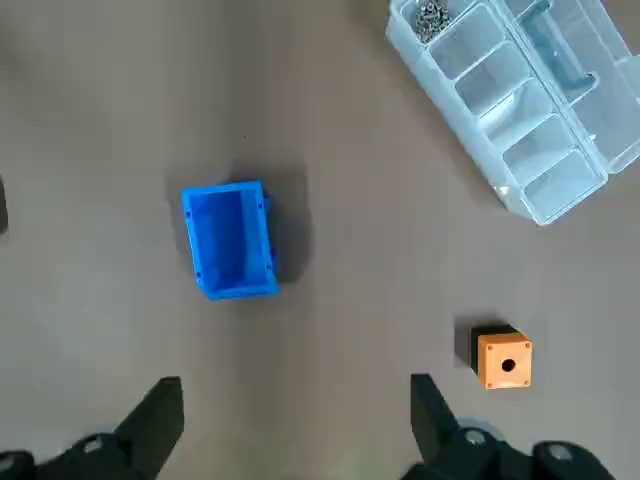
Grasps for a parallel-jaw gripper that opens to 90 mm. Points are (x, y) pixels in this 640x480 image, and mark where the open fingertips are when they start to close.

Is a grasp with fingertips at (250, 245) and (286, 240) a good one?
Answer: Yes

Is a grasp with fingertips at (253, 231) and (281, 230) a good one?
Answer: Yes

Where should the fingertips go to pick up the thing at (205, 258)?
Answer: [[183, 247], [221, 244]]

